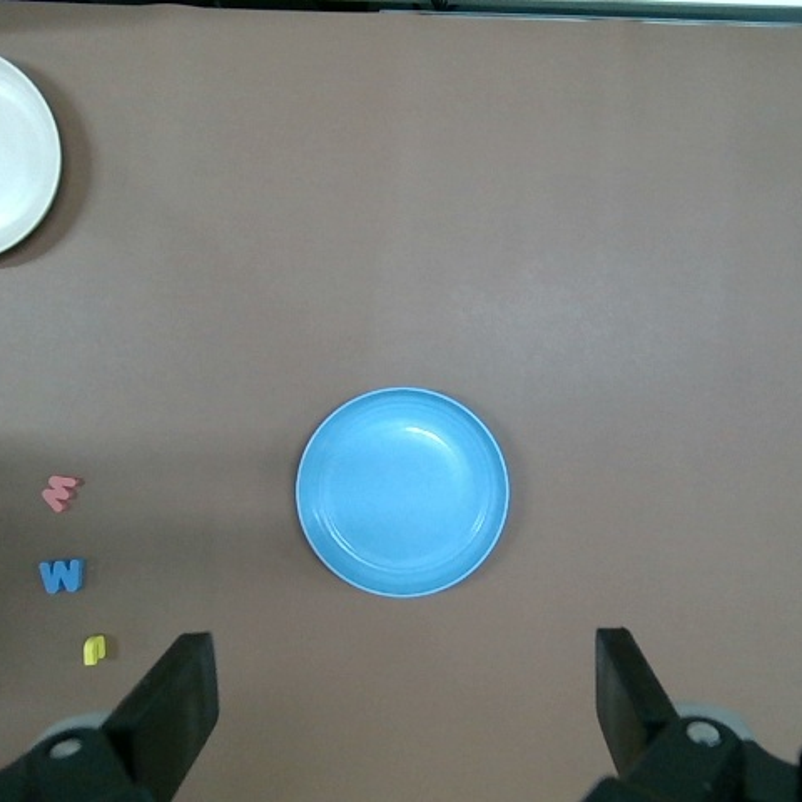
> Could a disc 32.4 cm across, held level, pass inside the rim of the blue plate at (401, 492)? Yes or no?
no
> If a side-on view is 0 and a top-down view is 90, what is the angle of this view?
roughly 86°
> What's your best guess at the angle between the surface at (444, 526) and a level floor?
roughly 2°
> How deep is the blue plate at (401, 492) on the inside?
roughly 1.5 cm
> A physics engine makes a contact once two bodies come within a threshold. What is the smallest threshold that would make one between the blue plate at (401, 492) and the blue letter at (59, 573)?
roughly 21.9 cm
